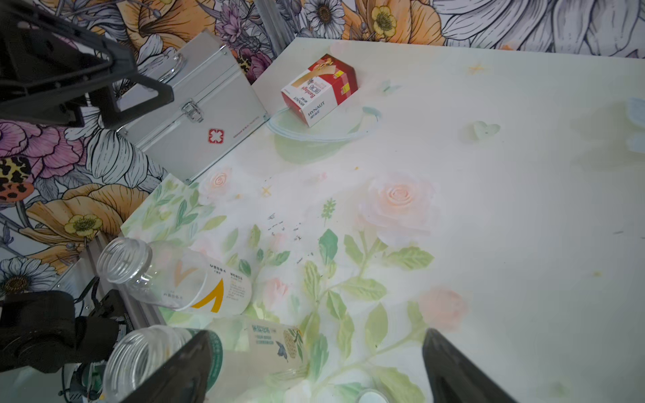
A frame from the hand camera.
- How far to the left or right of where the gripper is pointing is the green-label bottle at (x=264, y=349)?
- left: 4.8 cm
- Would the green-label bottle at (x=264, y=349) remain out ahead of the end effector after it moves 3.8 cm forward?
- yes
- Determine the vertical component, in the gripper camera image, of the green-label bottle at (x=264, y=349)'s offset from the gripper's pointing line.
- down: 10.9 cm
